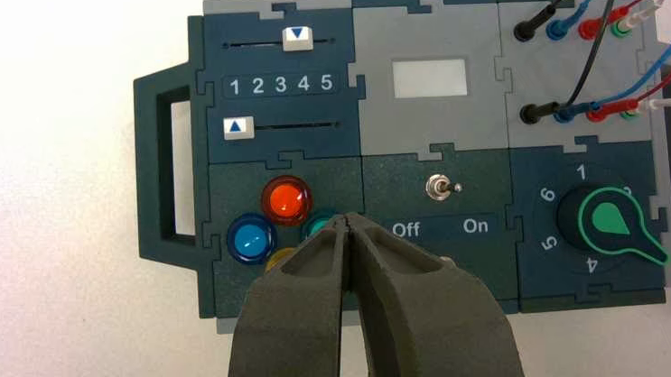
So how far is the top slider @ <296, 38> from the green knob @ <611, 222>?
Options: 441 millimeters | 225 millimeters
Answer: 225 millimeters
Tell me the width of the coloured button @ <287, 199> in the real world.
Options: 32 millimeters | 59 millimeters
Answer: 32 millimeters
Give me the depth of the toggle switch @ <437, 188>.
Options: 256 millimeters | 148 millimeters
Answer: 256 millimeters
